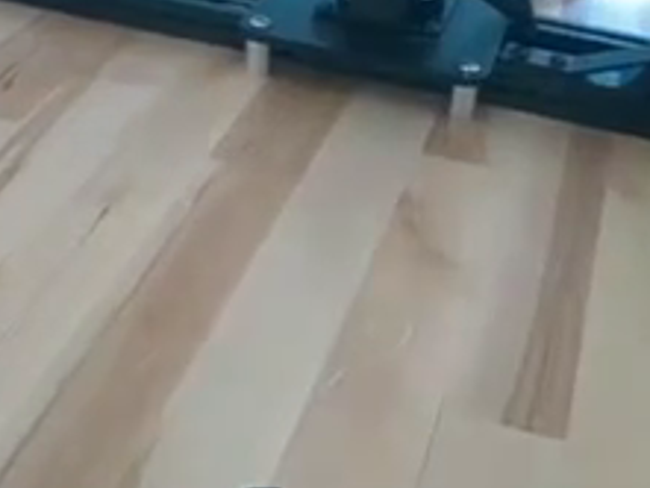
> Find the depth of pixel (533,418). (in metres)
0.325
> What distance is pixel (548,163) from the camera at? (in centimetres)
45.7
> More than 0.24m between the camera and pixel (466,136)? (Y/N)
Y
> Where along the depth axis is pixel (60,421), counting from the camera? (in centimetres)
31.4
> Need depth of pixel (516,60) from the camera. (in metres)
0.485
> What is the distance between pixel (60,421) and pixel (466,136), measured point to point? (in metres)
0.248
